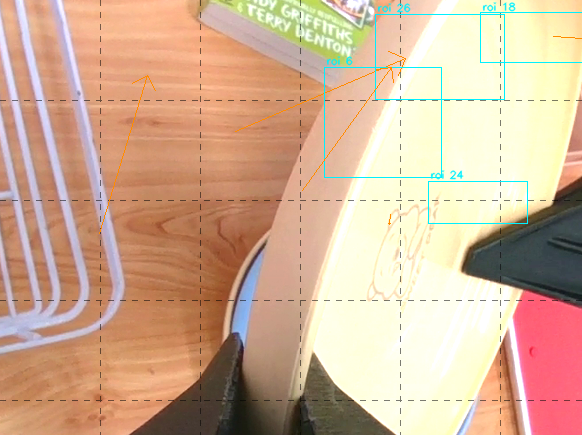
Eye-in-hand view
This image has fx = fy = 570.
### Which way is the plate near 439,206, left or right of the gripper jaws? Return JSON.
{"value": "right"}

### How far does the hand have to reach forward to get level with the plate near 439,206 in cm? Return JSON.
{"value_cm": 6.9}

